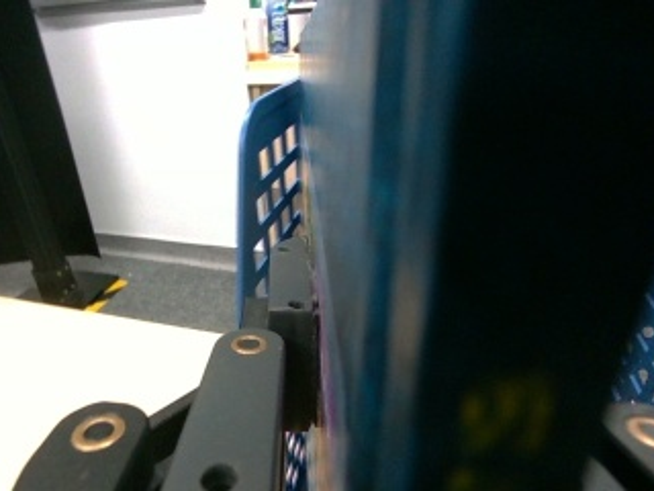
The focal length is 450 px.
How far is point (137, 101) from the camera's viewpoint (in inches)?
57.85

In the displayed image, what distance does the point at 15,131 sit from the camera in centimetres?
125.6

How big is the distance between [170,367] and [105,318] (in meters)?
0.129

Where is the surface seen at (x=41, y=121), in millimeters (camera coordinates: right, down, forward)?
(-871, -379, 1281)

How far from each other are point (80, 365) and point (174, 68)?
120.4 cm

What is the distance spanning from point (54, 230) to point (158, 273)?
1.327ft

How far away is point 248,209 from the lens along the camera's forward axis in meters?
0.172

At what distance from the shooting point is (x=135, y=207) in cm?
169.5

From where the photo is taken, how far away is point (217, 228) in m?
1.653

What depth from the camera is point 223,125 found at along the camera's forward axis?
1446 millimetres

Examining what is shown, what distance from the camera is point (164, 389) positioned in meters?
0.401

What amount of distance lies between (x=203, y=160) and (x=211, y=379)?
1.546 meters

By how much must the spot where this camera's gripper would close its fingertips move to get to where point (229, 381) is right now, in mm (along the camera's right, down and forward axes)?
(-15, 15, -43)

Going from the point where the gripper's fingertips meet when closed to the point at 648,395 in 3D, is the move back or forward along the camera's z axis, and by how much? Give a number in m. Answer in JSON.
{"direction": "forward", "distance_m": 0.083}

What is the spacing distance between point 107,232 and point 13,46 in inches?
31.64

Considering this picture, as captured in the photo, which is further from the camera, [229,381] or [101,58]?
[101,58]

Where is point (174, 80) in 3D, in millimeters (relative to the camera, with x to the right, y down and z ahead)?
(-497, -536, 1405)

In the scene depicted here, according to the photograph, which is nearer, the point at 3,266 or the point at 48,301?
the point at 48,301

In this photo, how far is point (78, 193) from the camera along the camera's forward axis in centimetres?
140.2

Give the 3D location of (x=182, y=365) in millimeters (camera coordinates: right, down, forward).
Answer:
(-143, 118, 428)

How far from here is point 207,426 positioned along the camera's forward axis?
60mm

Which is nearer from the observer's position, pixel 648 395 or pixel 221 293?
pixel 648 395

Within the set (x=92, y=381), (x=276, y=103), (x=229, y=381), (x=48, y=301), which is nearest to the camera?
(x=229, y=381)

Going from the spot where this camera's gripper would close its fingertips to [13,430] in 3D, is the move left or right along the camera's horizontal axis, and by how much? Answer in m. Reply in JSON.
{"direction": "left", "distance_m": 0.271}

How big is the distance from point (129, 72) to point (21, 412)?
4.373ft

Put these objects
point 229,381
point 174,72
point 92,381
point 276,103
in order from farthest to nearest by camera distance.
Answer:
point 174,72
point 92,381
point 276,103
point 229,381

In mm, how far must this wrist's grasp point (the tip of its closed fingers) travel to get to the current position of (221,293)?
1510
